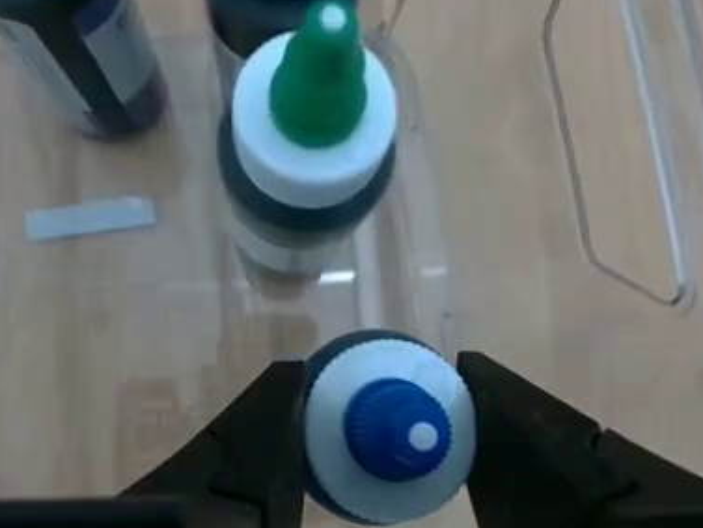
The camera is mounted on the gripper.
what is distance of point (280, 10) to the camera Around 11.6 cm
Tell me how far into the scene point (43, 249) sits, measured from the camera. Around 18.1 cm
Can you tell me whether point (448, 472) or point (702, 170) is closer to the camera? Point (448, 472)
Measure point (662, 228) to point (280, 10), straight line. Around 15.9 cm
